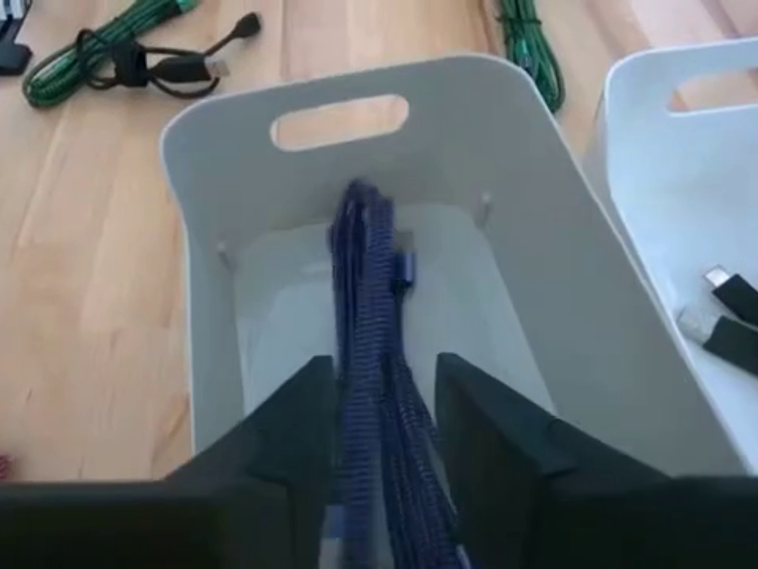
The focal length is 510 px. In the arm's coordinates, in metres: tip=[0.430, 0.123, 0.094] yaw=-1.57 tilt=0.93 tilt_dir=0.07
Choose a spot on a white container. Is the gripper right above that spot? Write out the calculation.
White container: at (719, 180)
Where the gripper would land: (391, 475)
Gap right in the image ≈ 0.164 m
Gap up in the image ≈ 0.133 m
Image right, in the arm's axes = (cos(yaw), sin(yaw)) = (cos(-1.57), sin(-1.57)) = (0.001, -1.000)
Image up, in the arm's axes = (-sin(yaw), cos(yaw)) = (1.000, 0.001)
Move = gap right * image right + gap up * image up = 0.164 * (0.001, -1.000) + 0.133 * (1.000, 0.001) = (0.133, -0.164) m
Goal = tip + move = (0.430, 0.123) + (0.133, -0.164) = (0.563, -0.041) m
Length of the move = sqrt(0.133^2 + (-0.164)^2) = 0.211 m
Lined up (within 0.02 m)? 0.211 >= 0.02, so no
